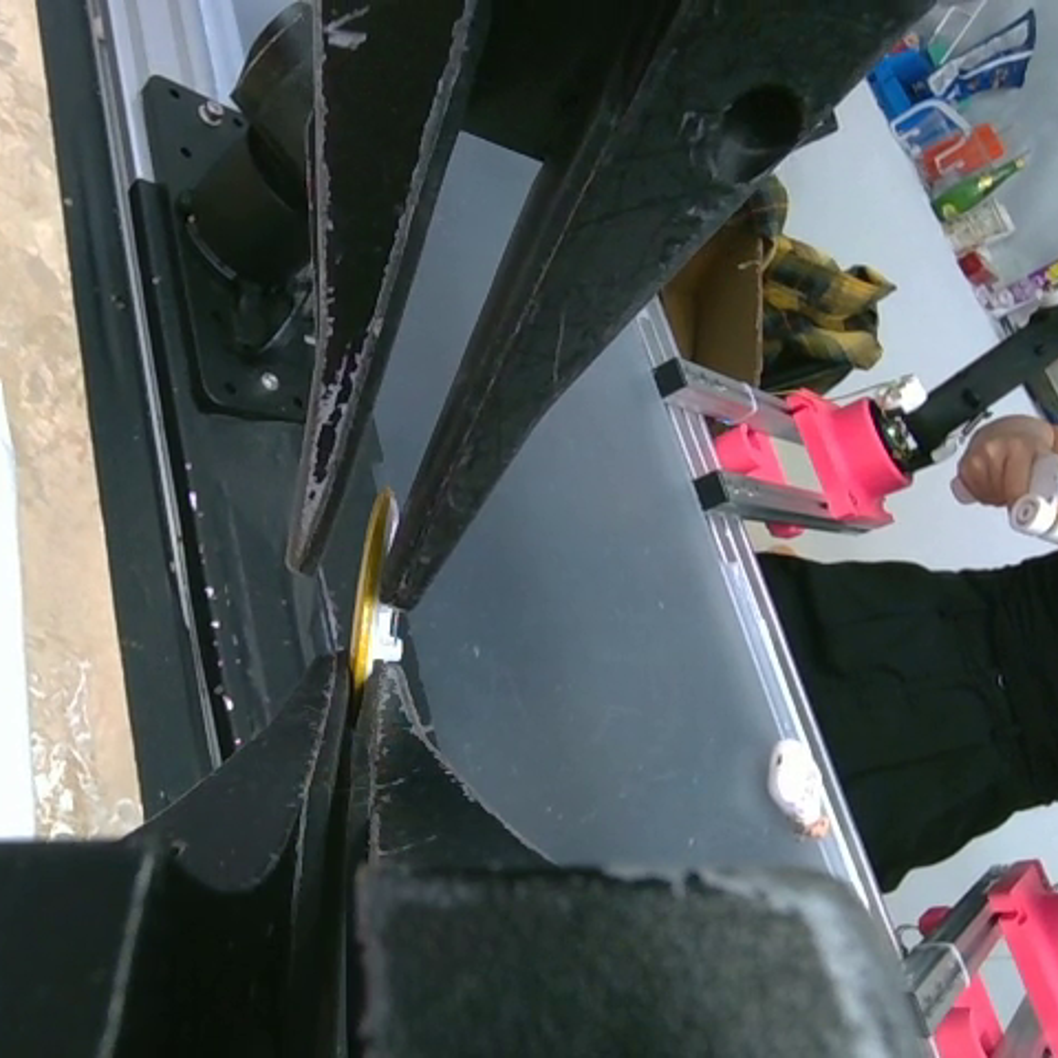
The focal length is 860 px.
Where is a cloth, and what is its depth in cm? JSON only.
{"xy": [951, 682], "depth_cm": 93.3}
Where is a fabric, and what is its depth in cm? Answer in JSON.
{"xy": [818, 303], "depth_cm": 121.7}
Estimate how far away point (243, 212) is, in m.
0.404
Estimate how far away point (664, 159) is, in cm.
8.8
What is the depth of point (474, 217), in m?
0.657
